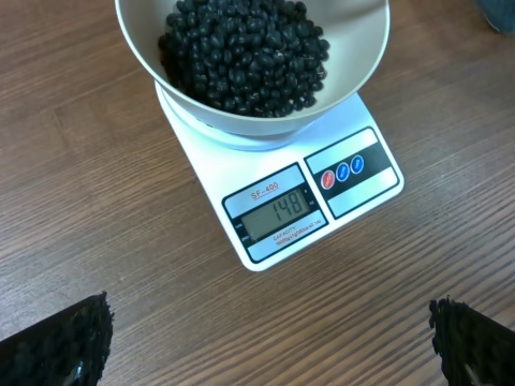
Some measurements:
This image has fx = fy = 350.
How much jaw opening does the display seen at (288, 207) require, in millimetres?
Around 20mm across.

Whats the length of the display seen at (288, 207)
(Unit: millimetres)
Looks like 50mm.

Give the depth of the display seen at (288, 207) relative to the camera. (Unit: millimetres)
It's 272mm away.

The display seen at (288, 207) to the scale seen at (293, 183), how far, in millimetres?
My estimate is 19mm.

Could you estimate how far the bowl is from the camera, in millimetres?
I'd estimate 257mm.

